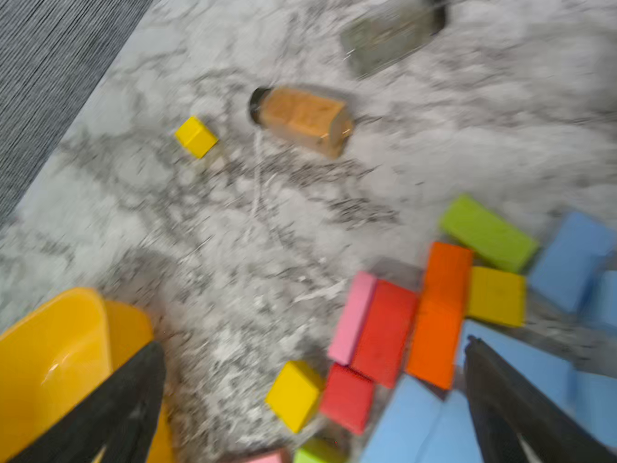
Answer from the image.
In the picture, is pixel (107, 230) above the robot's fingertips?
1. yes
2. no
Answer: 1
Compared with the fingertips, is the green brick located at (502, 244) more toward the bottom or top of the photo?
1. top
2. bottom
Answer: 1
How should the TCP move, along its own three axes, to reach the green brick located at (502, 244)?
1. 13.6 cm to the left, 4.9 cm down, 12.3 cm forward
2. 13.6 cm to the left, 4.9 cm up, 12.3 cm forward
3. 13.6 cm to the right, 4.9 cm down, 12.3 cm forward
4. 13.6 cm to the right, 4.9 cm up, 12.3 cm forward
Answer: 3
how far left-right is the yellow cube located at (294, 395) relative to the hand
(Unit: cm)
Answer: 1.6 cm to the left
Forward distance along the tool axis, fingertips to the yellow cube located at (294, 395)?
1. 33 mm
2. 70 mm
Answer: 2
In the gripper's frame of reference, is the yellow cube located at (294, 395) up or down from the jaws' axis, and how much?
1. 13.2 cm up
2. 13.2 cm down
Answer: 2
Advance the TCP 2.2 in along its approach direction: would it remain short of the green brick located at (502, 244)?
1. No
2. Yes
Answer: 2
